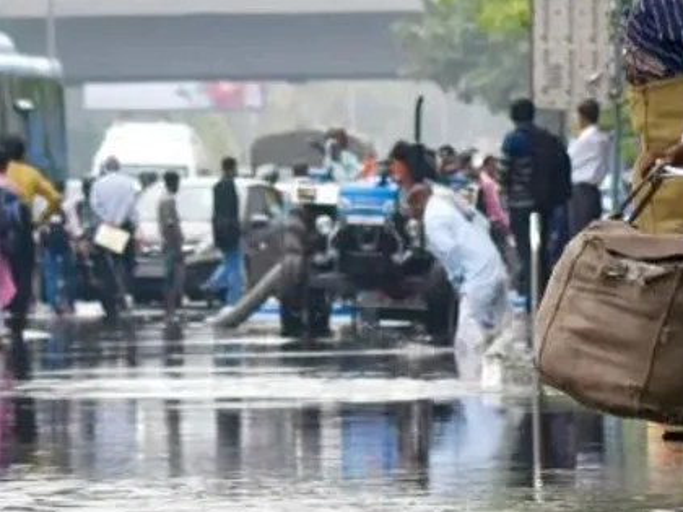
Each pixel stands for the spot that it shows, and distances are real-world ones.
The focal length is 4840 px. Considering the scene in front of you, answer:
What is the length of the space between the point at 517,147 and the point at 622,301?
25545 mm

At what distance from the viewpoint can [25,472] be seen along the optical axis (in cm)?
1844

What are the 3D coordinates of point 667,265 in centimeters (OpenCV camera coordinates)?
(84, 2, 1241)

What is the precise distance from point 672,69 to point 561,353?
3511 millimetres

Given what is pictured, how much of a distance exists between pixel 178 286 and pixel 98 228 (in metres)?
2.17

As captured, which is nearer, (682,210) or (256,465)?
(682,210)

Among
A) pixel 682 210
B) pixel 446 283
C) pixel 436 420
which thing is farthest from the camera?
pixel 446 283

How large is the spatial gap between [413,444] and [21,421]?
11.6ft

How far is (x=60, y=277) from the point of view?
55142 millimetres

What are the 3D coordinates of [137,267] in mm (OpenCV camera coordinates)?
(-2393, 134, 56878)

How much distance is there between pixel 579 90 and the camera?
42900 mm

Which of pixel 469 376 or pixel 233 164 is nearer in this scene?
pixel 469 376

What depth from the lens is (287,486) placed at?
56.0ft

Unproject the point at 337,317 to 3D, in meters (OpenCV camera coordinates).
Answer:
(-0.04, 0.63, 49.32)

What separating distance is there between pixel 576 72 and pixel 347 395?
17229mm

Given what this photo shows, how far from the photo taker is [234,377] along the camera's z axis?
97.2ft

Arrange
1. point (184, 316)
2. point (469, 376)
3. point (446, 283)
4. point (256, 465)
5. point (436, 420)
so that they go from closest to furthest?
1. point (256, 465)
2. point (436, 420)
3. point (469, 376)
4. point (446, 283)
5. point (184, 316)

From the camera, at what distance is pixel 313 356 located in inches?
1351

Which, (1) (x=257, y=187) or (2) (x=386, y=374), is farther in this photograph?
(1) (x=257, y=187)

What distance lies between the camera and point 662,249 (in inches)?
491

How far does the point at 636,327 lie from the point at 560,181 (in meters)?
25.1

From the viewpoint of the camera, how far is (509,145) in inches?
1507

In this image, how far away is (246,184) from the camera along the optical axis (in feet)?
195
